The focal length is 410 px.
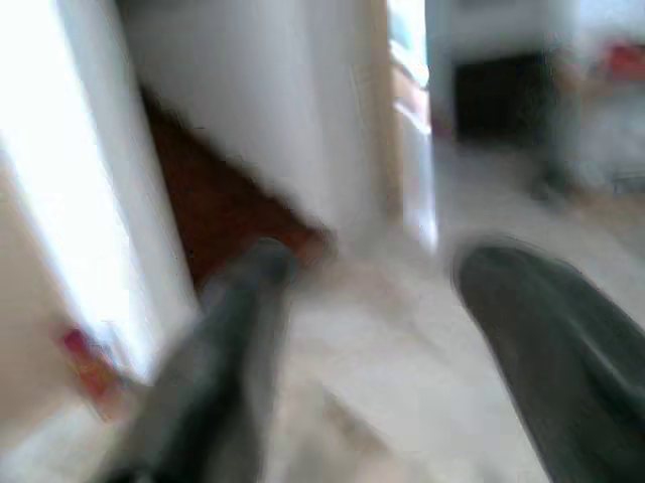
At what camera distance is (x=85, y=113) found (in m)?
0.994

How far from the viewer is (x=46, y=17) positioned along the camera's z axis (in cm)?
92.8

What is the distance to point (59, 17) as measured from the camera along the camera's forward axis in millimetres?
949

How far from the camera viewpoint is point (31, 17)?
905mm

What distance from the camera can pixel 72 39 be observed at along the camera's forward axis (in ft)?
3.217

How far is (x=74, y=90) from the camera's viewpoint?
976mm

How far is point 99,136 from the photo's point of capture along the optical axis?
1.022 m
